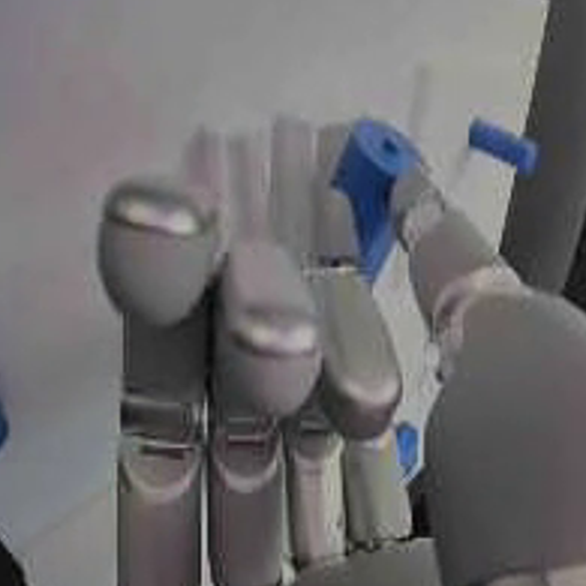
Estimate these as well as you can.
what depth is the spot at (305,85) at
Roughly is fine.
0.15 meters

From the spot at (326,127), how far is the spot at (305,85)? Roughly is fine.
0.02 meters

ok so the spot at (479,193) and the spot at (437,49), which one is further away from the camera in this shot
the spot at (479,193)

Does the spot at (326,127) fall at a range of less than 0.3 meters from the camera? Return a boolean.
true

